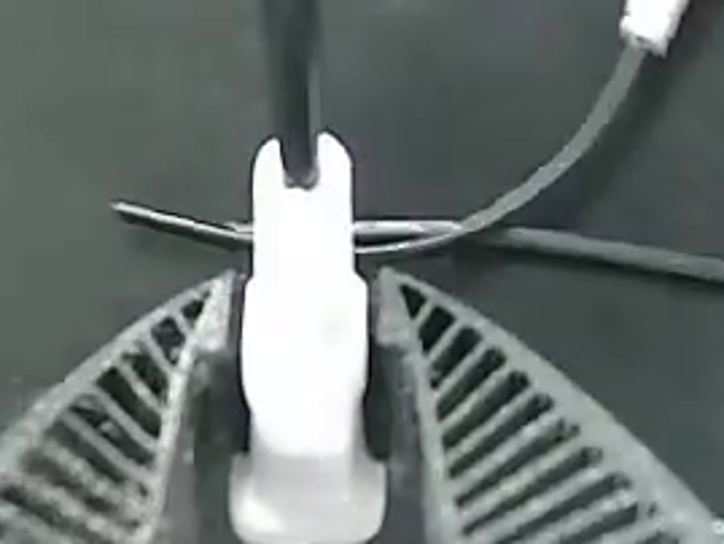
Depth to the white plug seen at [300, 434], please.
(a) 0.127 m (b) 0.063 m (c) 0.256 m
a
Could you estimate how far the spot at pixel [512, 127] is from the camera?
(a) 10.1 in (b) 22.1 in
a
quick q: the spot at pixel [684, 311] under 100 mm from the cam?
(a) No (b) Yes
a
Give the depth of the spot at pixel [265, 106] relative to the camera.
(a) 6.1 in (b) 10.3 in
b
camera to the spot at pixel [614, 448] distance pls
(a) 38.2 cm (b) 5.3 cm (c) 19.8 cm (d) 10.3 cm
d
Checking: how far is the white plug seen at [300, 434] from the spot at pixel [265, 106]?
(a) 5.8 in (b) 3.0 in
a
